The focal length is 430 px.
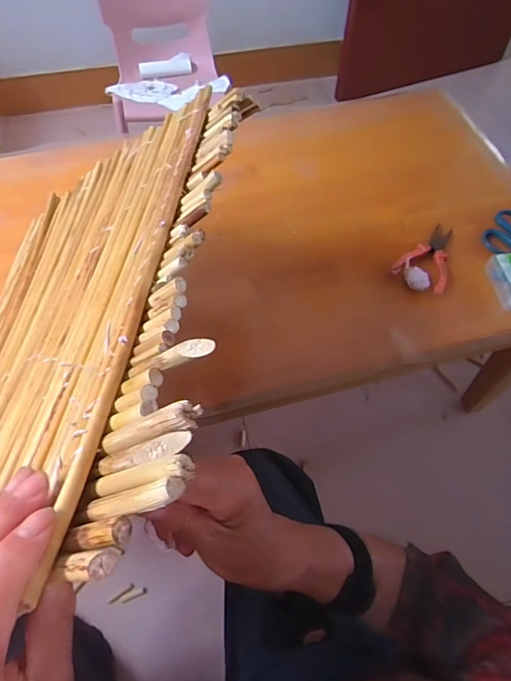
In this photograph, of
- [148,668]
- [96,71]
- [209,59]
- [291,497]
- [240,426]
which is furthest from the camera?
[96,71]

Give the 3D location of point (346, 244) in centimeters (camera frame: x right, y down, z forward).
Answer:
(14.2, -14.9, 67.7)

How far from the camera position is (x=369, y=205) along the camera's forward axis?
736mm

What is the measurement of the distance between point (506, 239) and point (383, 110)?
1.227 ft

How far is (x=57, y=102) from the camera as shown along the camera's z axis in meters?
1.510

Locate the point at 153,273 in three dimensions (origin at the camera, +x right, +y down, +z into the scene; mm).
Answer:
(-68, -44, 289)

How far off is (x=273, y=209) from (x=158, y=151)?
0.263 m

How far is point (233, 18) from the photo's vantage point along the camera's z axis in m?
1.484

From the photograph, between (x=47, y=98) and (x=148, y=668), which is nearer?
(x=148, y=668)

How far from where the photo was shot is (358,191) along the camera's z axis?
0.752 meters

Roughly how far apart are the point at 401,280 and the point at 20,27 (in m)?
1.671

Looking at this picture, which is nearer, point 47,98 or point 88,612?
point 88,612

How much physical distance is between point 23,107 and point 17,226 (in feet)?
3.655

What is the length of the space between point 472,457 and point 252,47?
1491mm

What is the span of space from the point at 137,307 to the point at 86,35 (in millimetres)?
1706

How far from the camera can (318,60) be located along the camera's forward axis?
1.420 m

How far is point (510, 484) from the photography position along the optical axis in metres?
0.971

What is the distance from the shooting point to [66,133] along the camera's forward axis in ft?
4.620

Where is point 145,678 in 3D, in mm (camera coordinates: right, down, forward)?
(-186, 573, 734)

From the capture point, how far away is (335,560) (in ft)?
1.027

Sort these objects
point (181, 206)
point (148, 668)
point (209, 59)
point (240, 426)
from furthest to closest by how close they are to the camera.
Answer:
point (209, 59), point (240, 426), point (148, 668), point (181, 206)

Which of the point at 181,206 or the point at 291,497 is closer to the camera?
the point at 181,206

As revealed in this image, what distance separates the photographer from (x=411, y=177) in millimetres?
797
